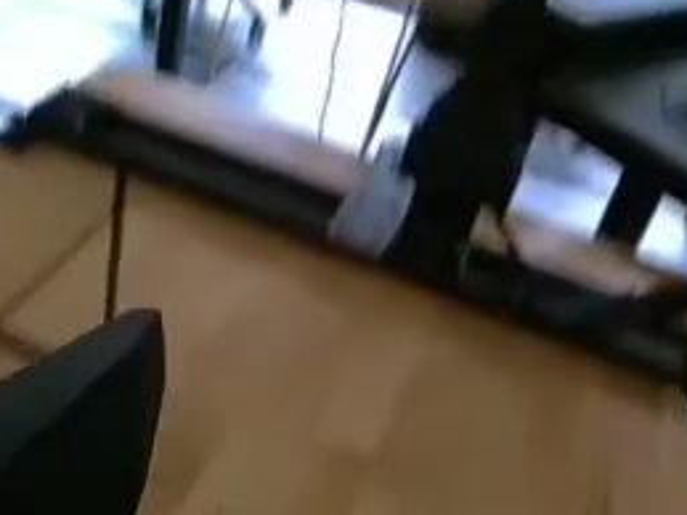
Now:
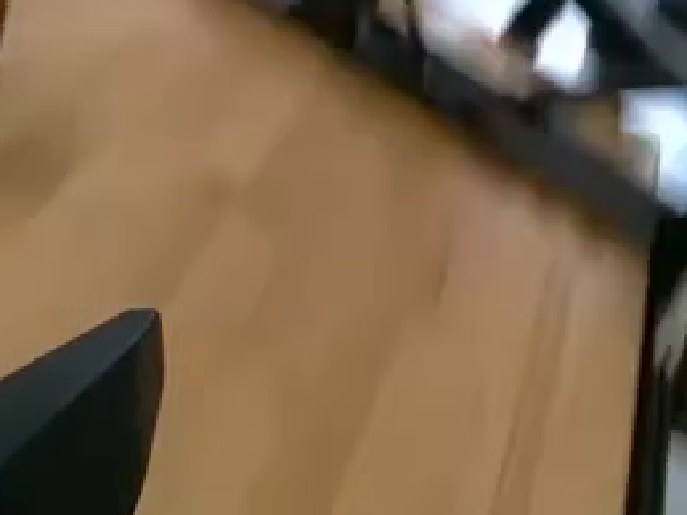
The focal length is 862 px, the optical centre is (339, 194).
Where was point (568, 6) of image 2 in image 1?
[664, 200]
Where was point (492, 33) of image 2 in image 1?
[594, 240]
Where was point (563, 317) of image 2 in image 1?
out of view
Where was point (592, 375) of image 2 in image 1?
out of view
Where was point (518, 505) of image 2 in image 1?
out of view
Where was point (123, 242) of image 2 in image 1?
out of view
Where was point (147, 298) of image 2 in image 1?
out of view
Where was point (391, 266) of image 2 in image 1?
out of view
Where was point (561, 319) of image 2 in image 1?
out of view
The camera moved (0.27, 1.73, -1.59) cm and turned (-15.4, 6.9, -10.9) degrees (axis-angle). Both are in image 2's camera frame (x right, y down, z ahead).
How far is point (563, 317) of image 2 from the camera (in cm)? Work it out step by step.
In image 1: out of view, so can't triangulate
Depth ≈ 66.4 cm
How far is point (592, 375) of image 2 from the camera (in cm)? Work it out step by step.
In image 1: out of view, so can't triangulate
Depth ≈ 64.1 cm
